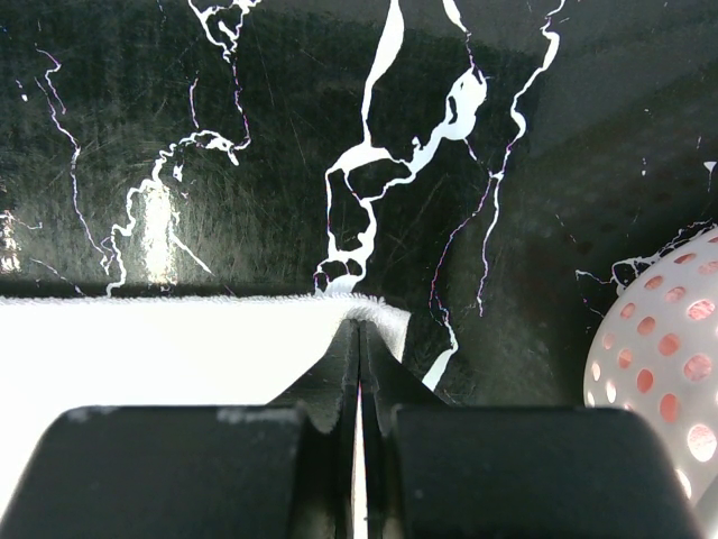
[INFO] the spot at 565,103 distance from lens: 13.4 centimeters
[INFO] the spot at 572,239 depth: 14.8 centimeters
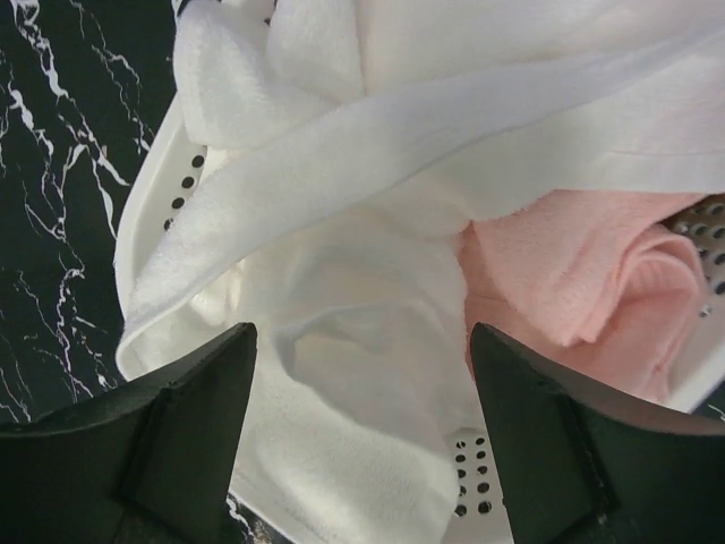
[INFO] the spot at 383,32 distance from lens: 19.5 centimeters
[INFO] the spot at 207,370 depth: 10.6 centimeters
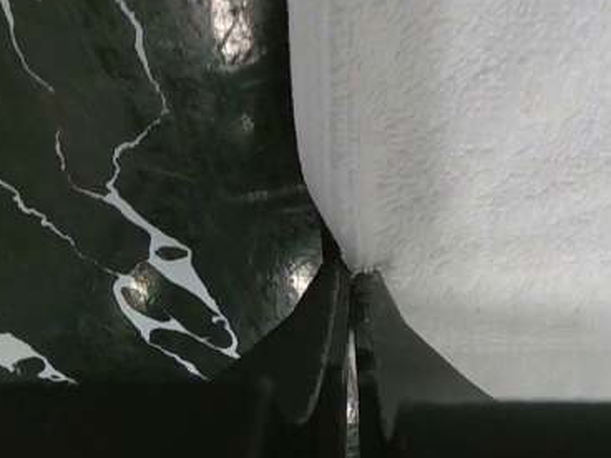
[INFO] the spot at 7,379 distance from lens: 18.9 centimeters
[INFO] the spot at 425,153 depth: 12.9 centimeters
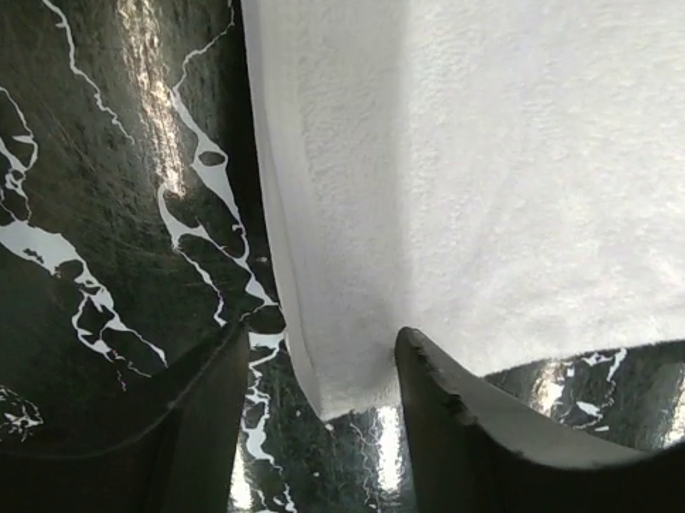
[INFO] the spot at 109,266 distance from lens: 17.8 centimeters
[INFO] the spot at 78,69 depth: 14.7 centimeters
